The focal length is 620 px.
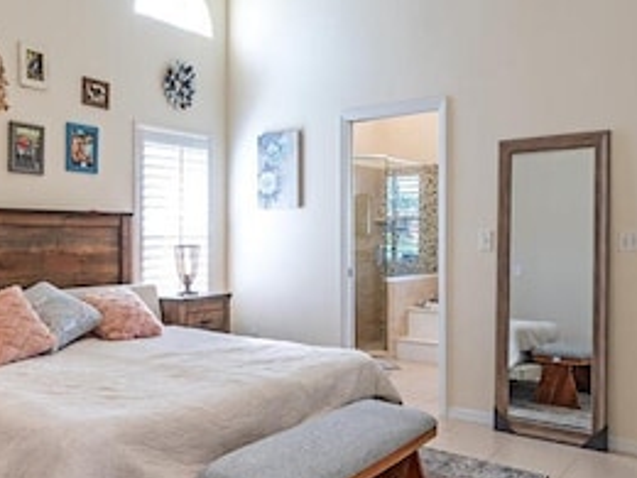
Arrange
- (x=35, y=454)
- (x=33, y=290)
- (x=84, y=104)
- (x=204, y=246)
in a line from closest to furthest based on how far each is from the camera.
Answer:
(x=35, y=454), (x=33, y=290), (x=84, y=104), (x=204, y=246)

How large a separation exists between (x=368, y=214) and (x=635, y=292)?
2.94m

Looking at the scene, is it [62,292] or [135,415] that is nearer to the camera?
[135,415]

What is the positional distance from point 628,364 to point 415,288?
120 inches

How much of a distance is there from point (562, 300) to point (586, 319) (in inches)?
6.9

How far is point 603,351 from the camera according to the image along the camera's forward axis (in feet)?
12.5

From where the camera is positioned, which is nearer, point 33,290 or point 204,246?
point 33,290

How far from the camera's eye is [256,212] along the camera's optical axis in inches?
211

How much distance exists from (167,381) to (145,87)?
2.86m

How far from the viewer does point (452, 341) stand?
4361 millimetres

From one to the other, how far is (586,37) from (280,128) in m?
2.33

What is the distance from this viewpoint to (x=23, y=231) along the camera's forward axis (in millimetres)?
3880

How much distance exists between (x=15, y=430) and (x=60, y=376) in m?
0.64

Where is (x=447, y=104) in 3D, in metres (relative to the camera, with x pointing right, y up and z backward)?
(0.85, 0.92, -4.34)

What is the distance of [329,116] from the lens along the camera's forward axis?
16.0ft

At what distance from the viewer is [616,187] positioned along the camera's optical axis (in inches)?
149

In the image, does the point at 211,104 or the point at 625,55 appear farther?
the point at 211,104

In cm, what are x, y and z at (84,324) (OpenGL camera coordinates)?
(-136, -49, -349)

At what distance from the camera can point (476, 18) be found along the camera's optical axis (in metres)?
4.20

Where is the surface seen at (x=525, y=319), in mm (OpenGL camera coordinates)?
(1277, -508, -4092)

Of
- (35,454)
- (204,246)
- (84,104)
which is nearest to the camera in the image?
(35,454)

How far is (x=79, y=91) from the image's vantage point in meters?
4.29

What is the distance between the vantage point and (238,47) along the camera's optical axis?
5.45 metres
